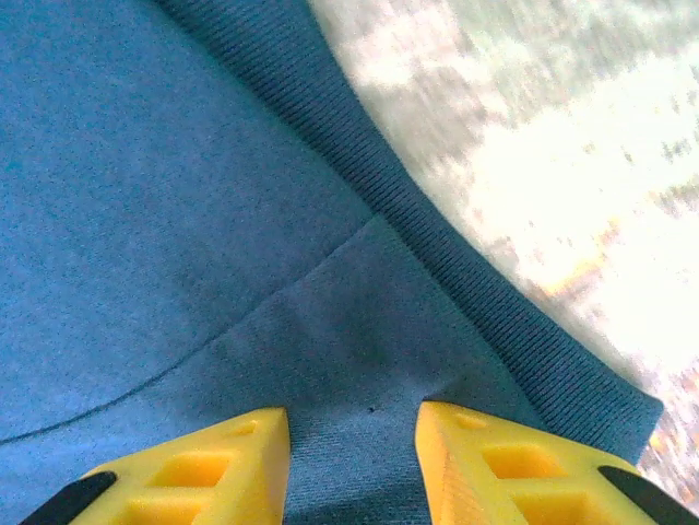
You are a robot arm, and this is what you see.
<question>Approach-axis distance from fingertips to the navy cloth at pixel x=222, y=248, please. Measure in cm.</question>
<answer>0.9 cm</answer>
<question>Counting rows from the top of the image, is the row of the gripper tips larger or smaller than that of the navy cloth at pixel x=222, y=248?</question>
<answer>Larger</answer>
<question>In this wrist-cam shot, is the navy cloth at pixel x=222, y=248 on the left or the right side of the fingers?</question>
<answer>Left</answer>
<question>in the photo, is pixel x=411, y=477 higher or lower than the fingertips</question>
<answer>Lower</answer>
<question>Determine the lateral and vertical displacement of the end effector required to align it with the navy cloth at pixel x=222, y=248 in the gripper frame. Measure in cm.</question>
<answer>Left 2.7 cm, then up 3.8 cm</answer>
